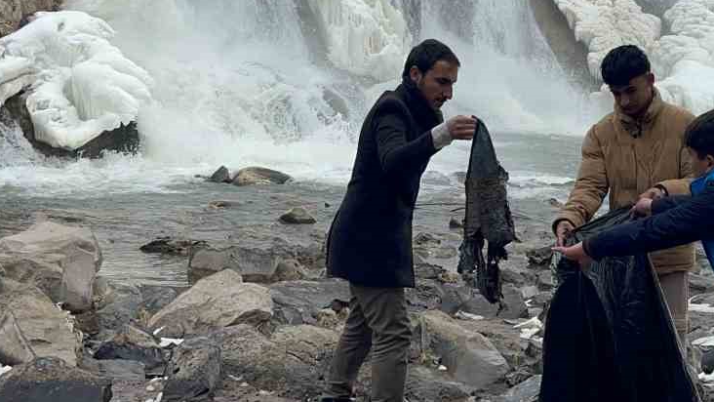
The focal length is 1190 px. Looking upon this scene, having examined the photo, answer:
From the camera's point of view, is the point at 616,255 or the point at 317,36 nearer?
the point at 616,255

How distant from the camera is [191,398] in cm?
496

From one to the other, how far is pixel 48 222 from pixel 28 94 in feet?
21.8

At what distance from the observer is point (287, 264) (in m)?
8.05

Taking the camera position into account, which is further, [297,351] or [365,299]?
[297,351]

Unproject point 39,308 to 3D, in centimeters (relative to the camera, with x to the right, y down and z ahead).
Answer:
(-144, 49, 554)

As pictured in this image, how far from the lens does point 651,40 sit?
2566cm

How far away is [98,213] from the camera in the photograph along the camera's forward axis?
35.4ft

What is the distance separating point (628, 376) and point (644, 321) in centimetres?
18

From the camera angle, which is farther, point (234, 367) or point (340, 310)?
point (340, 310)

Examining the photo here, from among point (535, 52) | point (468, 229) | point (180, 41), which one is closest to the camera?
point (468, 229)

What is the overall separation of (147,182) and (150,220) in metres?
2.24

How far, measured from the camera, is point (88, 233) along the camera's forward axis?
739 centimetres

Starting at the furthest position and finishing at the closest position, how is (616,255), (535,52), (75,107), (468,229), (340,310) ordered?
(535,52) → (75,107) → (340,310) → (468,229) → (616,255)

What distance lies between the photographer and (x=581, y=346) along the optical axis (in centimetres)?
374

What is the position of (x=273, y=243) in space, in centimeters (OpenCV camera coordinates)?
(-66, 34, 960)

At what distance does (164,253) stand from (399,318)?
4994 mm

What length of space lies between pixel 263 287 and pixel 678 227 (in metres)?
3.72

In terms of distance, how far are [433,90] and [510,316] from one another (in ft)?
10.1

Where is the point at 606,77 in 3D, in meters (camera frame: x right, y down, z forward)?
(0.82, -0.41, 3.84)

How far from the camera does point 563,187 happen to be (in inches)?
537

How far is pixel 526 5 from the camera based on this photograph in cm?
2446

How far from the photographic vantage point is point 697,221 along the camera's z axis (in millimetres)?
3160
